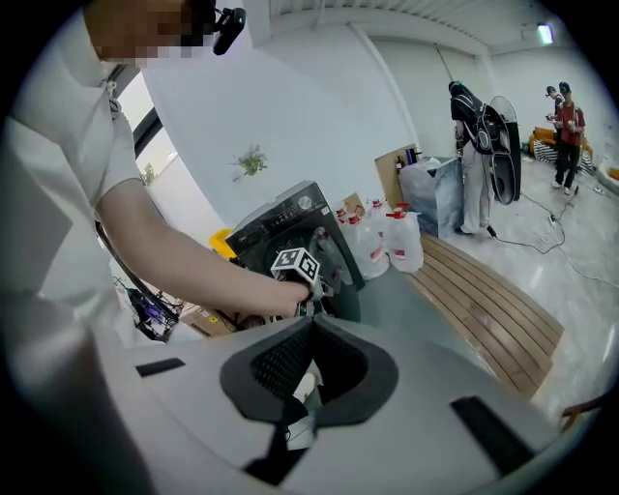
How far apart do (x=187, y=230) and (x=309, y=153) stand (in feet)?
5.75

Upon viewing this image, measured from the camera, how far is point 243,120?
101.2 cm

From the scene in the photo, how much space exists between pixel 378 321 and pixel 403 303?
0.20m

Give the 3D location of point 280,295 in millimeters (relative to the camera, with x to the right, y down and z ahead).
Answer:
(-61, 91, 267)

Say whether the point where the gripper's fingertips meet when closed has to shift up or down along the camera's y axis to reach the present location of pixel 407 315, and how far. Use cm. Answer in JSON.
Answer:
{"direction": "down", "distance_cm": 36.2}

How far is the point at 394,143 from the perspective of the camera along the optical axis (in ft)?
4.28

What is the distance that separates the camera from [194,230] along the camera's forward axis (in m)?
1.57

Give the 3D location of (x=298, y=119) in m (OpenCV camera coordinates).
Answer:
(-0.137, -1.178, 1.097)

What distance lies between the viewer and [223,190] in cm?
124.2

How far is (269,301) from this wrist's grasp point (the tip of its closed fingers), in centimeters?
16.4

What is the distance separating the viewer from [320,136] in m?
1.19

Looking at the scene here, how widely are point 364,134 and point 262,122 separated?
3.255 feet

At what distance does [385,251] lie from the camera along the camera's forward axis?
41.80 inches

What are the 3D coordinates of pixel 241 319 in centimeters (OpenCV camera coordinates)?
(-78.5, 79.1, 141.8)

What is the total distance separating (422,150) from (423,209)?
0.83m

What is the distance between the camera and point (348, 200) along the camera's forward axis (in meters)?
1.48

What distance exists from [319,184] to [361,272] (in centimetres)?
91.7

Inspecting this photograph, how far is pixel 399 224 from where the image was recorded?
0.92 meters

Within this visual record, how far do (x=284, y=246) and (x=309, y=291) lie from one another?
50.8cm

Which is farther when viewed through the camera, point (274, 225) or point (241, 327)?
point (241, 327)

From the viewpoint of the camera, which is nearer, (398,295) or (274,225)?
(274,225)

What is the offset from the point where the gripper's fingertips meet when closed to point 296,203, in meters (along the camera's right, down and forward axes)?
(-0.076, -0.270, 0.601)

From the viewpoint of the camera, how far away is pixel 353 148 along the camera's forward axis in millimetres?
1280

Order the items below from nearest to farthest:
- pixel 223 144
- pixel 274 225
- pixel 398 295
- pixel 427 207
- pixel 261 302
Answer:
pixel 261 302 → pixel 274 225 → pixel 398 295 → pixel 223 144 → pixel 427 207

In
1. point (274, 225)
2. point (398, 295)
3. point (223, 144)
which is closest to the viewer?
point (274, 225)

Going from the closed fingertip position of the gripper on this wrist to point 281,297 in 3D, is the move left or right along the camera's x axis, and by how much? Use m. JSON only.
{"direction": "left", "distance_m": 0.052}
